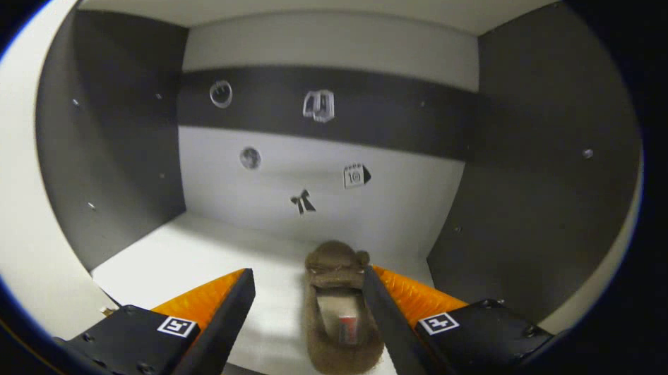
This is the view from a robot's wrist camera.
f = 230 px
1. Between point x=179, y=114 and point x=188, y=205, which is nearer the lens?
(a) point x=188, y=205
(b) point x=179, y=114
b
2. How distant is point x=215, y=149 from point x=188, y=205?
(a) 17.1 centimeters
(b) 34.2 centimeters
a
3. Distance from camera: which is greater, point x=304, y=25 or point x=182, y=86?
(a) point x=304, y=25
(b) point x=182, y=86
b
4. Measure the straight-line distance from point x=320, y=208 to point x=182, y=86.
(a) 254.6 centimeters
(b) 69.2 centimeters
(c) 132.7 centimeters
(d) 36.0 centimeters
d
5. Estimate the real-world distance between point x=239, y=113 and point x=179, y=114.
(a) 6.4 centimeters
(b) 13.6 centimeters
b
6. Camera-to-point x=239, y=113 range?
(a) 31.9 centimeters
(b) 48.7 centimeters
a
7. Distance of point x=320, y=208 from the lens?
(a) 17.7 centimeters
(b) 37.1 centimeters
b
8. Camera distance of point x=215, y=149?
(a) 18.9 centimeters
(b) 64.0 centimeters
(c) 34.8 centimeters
c
